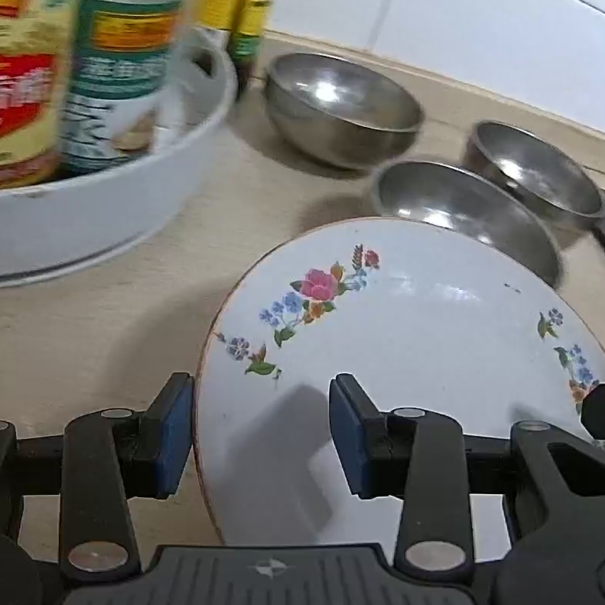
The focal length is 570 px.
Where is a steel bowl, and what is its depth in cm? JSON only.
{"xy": [329, 130], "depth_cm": 34.5}
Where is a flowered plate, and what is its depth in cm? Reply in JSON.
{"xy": [434, 320], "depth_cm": 20.0}
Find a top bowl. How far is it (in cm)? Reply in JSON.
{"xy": [575, 189], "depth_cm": 37.6}
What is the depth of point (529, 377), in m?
0.193
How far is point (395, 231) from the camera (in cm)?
20.5
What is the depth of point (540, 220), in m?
0.307
